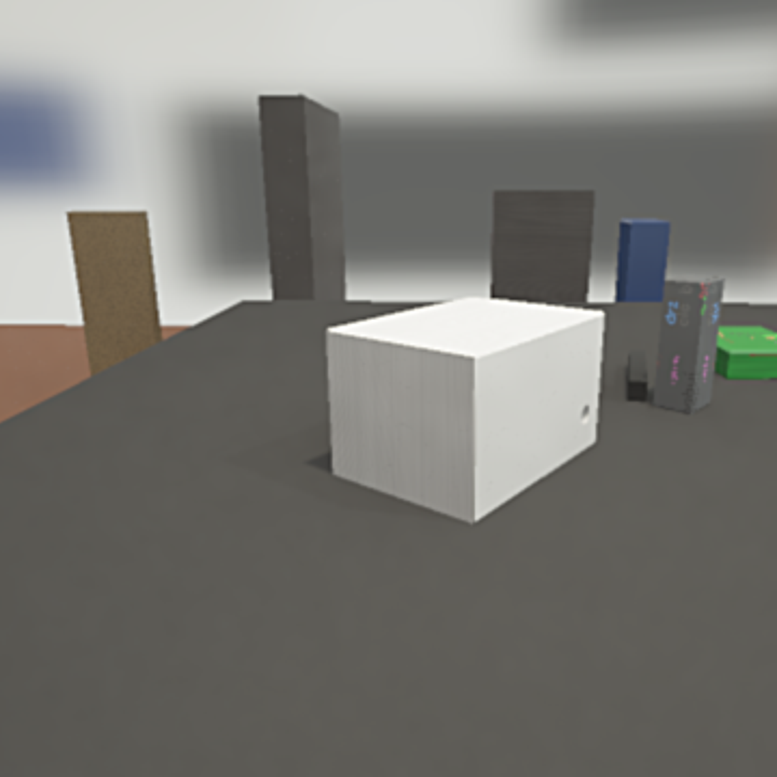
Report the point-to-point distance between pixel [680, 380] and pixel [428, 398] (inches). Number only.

6.0

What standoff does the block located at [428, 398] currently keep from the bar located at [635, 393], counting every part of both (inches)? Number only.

2.4

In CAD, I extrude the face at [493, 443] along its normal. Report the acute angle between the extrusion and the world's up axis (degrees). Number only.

90

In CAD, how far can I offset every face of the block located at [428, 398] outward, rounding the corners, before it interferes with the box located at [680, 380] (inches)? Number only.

2.4

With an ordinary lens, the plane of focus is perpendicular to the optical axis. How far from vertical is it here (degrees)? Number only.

17

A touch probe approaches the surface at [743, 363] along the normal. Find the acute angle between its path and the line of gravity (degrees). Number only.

88

